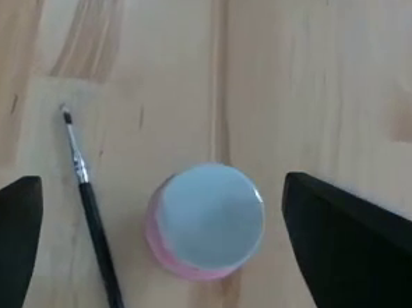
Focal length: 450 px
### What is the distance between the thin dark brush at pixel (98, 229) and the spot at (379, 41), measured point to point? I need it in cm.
17.5 cm

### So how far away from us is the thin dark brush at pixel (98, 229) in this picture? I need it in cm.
20.7 cm

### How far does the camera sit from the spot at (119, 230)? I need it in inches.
8.3 in

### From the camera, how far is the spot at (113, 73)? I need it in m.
0.227 m

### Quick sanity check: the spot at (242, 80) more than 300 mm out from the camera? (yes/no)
no

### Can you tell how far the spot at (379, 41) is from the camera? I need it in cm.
25.2 cm

